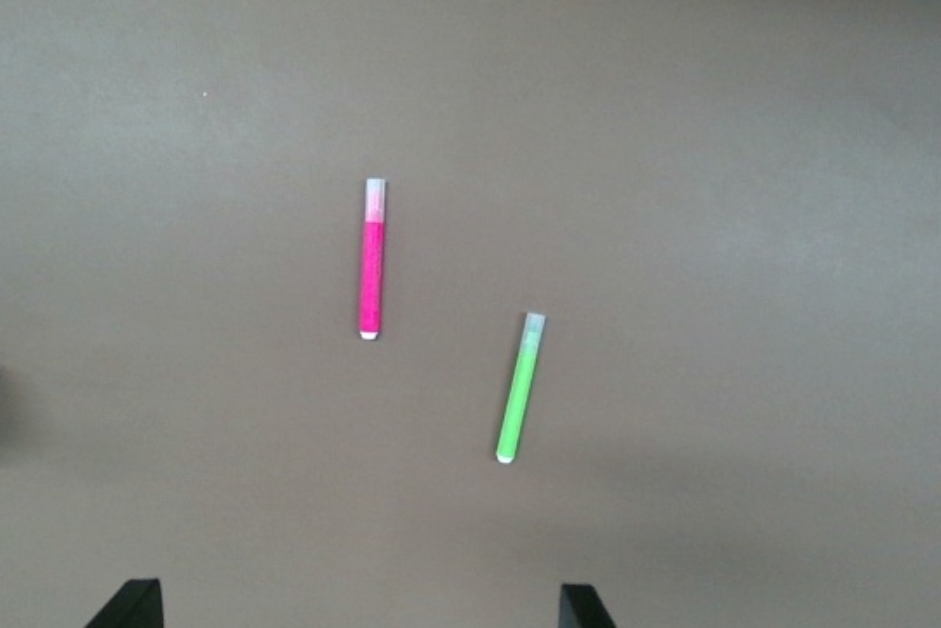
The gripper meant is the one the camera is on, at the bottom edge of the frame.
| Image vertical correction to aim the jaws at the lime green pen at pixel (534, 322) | Up. |
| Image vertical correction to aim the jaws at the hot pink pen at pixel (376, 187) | Up. |
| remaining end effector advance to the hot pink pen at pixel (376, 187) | 0.408 m. |
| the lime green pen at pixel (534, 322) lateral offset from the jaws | Right 0.117 m. |
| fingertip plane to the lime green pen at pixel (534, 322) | 0.411 m. |
